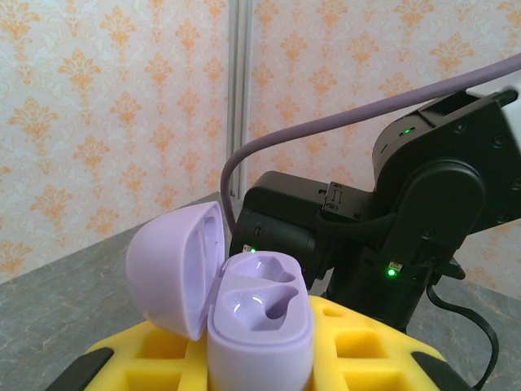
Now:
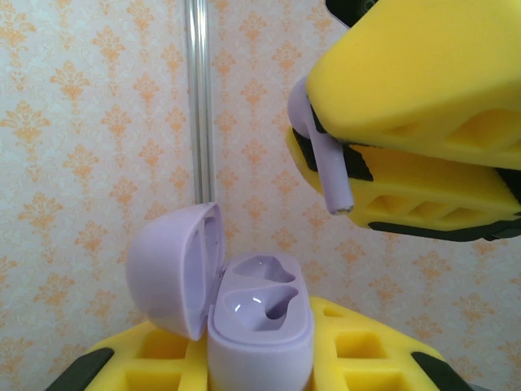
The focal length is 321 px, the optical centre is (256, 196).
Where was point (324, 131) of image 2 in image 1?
moved
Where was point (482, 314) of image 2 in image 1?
[509, 226]
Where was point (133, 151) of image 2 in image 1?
[170, 27]
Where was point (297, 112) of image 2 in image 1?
moved
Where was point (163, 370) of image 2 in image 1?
on the gripper
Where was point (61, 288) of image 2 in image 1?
[97, 152]
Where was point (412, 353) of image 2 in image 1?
on the gripper
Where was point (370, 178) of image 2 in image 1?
moved
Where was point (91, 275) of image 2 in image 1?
[125, 147]
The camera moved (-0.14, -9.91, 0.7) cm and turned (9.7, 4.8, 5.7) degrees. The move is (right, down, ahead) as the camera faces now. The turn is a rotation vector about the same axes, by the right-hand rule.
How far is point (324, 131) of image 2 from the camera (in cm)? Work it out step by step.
In image 1: it moved, so can't triangulate
Estimated depth ≈ 6.5 cm
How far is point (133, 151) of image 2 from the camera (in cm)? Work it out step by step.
In image 1: (170, 27)
Lens distortion: small
With the camera's turn undone = (170, 27) rotated by (-9.7, -4.8, -5.7) degrees = (134, 98)
Disparity in y = 98 - 151 = -53 px
Pixels from centre = 98 - 196 = -98 px
Depth = (focal length × move down - pixels from centre × move ahead) / disparity = (321 × (-9.91) - (-98) × 0.7) / (-53) = (-3181.11 - (-68.6)) / (-53) = -3112.51 / (-53) = 58.7 cm
